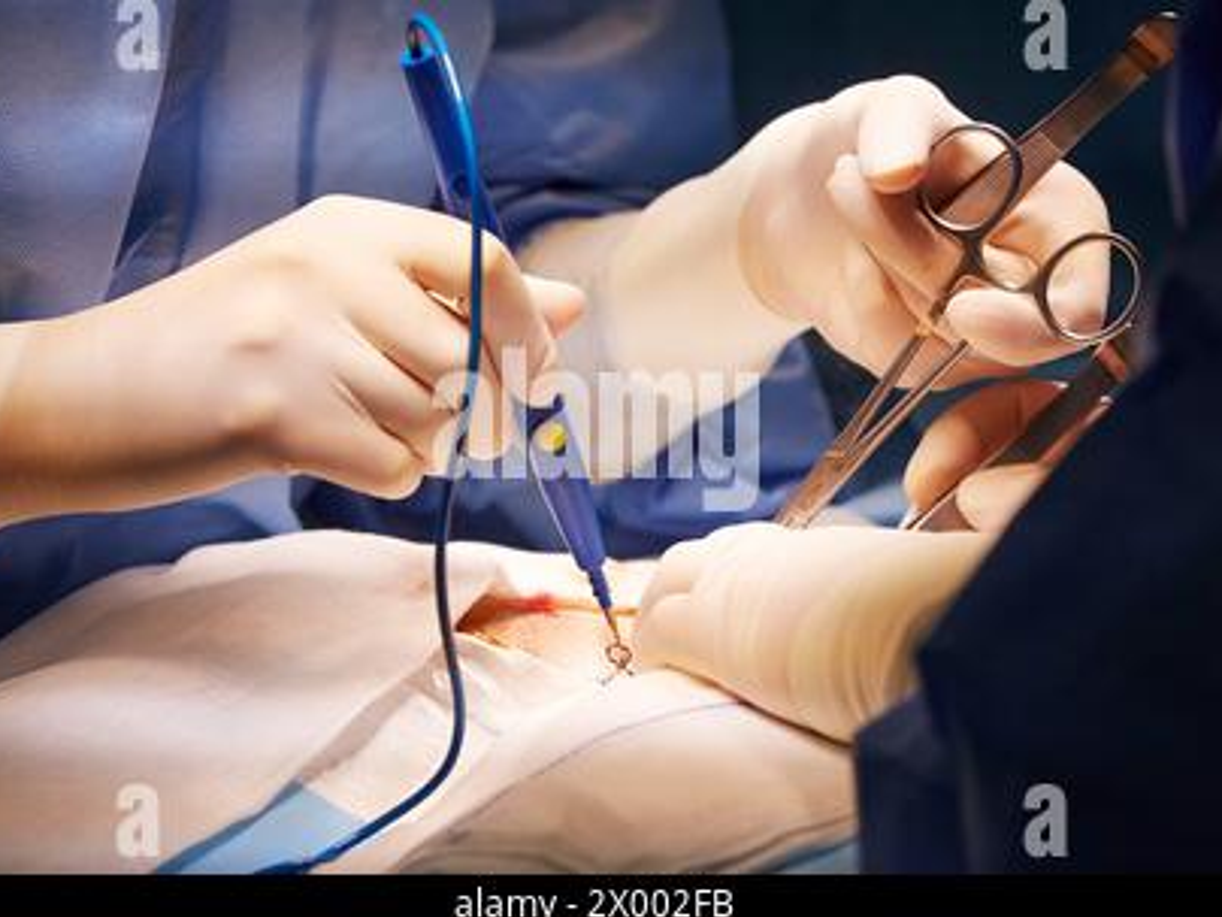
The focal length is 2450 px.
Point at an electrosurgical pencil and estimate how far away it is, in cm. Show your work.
Pixel: (536, 422)
Edge pixels: (415, 22), (621, 670)
Apparent size = sqrt((621 - 415)**2 + (670 - 22)**2) = 680 px
Real size ~ 17.0 cm
Depth = focal length * real size / apparent size = 2450 * 17.0 / 680 = 61.2 cm
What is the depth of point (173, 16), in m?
0.643
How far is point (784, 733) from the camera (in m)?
0.581
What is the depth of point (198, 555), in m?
0.687
